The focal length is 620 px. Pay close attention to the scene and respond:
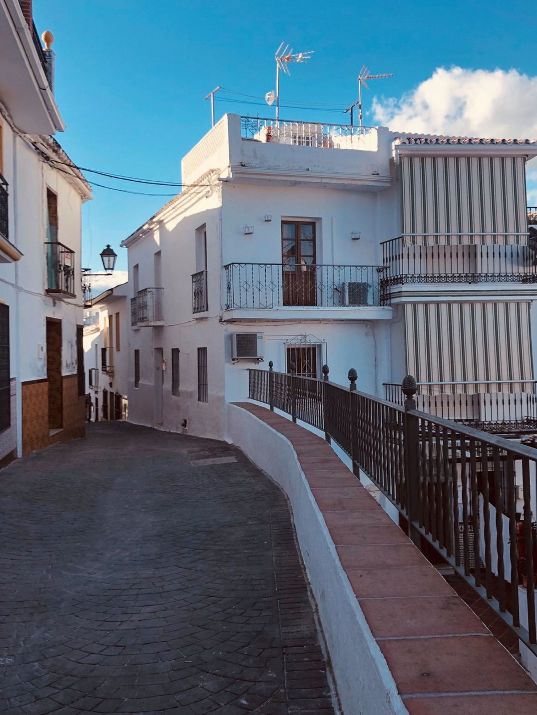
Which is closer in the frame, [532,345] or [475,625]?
[475,625]

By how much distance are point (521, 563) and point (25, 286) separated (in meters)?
9.70

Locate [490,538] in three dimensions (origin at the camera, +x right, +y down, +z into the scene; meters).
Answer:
(0.98, 0.80, 2.73)

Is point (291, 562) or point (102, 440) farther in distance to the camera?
point (102, 440)

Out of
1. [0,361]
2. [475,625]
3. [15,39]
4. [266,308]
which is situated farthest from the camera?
[266,308]

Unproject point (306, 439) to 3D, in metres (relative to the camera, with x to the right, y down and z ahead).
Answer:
(0.50, 1.05, 7.96)

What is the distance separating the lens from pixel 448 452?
347 centimetres

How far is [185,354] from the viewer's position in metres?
17.3

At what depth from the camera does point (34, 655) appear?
3886mm

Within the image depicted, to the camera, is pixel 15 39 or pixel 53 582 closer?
pixel 53 582

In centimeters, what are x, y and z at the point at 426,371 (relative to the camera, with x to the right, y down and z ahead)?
(385, 33, 1497)

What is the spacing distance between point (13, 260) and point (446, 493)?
7.45m

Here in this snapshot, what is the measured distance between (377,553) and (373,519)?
2.43 ft

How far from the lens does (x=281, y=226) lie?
1527 centimetres

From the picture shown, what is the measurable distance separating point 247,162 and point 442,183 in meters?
4.88

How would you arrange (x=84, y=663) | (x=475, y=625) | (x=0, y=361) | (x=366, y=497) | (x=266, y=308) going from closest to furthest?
(x=475, y=625) → (x=84, y=663) → (x=366, y=497) → (x=0, y=361) → (x=266, y=308)

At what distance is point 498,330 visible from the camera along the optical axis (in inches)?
593

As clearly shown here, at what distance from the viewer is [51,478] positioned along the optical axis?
945 cm

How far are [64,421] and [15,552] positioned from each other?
911 centimetres

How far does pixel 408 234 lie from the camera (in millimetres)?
14873

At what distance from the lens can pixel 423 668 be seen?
2.40 m

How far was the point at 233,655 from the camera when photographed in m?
3.77

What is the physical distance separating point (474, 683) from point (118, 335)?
25.7 metres
